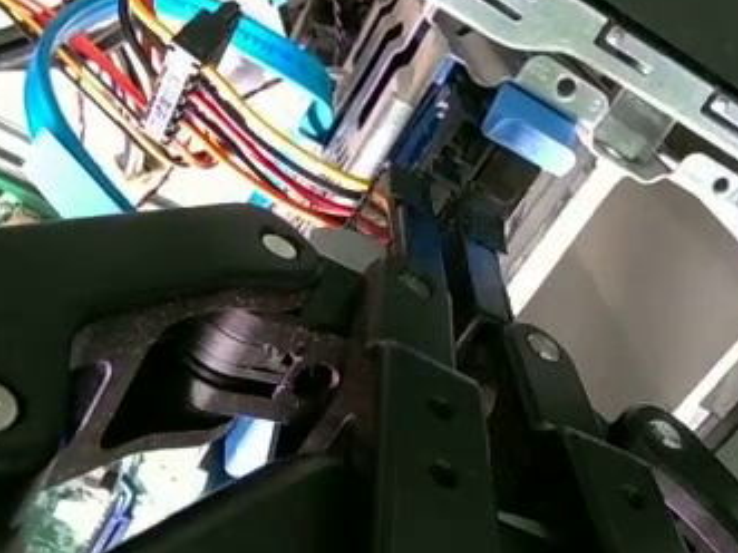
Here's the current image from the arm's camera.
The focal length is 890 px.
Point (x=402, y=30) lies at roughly 211 mm from the camera.
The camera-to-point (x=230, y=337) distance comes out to 111 mm.
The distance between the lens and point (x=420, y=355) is 101 mm.
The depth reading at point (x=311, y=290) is 116 mm.
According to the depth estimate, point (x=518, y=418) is 111 mm from the camera.
